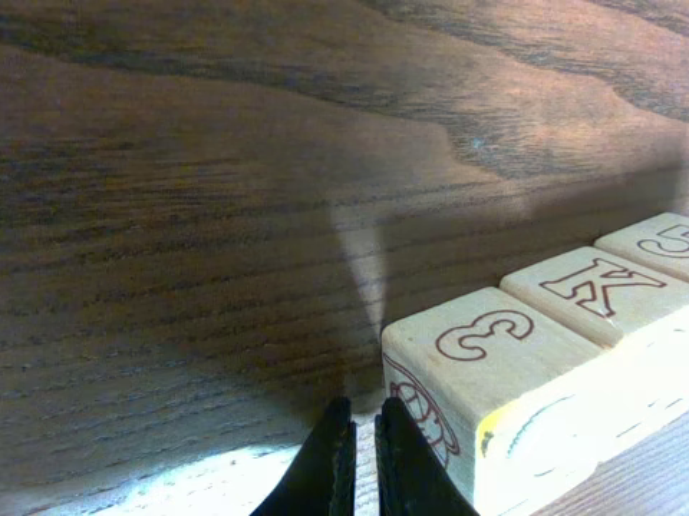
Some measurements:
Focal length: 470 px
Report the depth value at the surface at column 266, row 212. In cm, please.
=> It's 7.6 centimetres away.
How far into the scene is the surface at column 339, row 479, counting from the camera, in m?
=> That's 0.068 metres.
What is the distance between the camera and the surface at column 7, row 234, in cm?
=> Roughly 6.2 centimetres.
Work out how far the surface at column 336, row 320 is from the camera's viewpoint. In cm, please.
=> 8.9 centimetres or so.
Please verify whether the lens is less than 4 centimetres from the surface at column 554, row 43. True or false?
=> false
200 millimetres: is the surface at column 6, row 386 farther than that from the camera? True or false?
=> false
